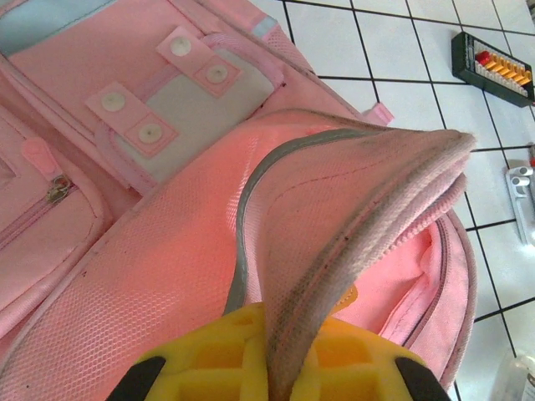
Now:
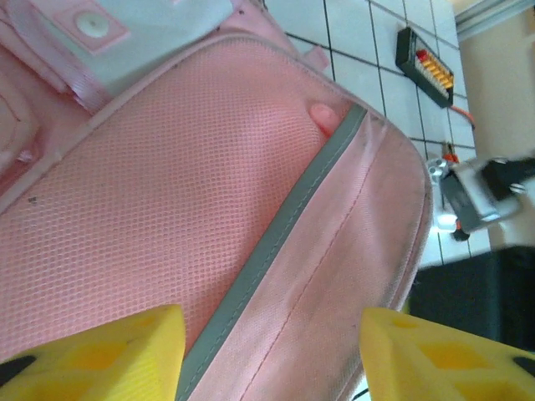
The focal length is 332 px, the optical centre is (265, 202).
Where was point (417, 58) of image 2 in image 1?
[478, 63]
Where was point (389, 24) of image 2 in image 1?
[440, 34]
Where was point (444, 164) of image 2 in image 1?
[530, 171]
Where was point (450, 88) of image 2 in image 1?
[529, 84]
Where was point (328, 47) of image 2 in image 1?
[369, 78]
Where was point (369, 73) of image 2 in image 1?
[420, 92]
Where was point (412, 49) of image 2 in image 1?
[470, 55]
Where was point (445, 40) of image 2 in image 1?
[514, 31]
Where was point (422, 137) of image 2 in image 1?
[498, 145]
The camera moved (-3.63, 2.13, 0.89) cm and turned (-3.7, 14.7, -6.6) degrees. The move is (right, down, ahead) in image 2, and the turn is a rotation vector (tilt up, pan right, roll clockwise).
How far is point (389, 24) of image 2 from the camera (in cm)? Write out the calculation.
In image 1: (440, 34)
Lens distortion: small
With the camera's turn undone = (440, 34) rotated by (3.7, -14.7, 6.6) degrees = (363, 40)
Disparity in x = 363 − 389 = -26 px
Pixels from centre = 363 − 265 = 98 px
Depth = (focal length × move right − pixels from centre × move ahead) ÷ disparity = (332 × (-3.63) − 98 × 0.89) ÷ (-26) = (-1205.16 − 87.22) ÷ (-26) = -1292.38 ÷ (-26) = 49.7 cm
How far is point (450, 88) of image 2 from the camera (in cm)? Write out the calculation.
In image 1: (529, 84)
Lens distortion: small
With the camera's turn undone = (529, 84) rotated by (3.7, -14.7, 6.6) degrees = (426, 102)
Disparity in x = 426 − 450 = -24 px
Pixels from centre = 426 − 265 = 161 px
Depth = (focal length × move right − pixels from centre × move ahead) ÷ disparity = (332 × (-3.63) − 161 × 0.89) ÷ (-24) = (-1205.16 − 143.29) ÷ (-24) = -1348.45 ÷ (-24) = 56.2 cm
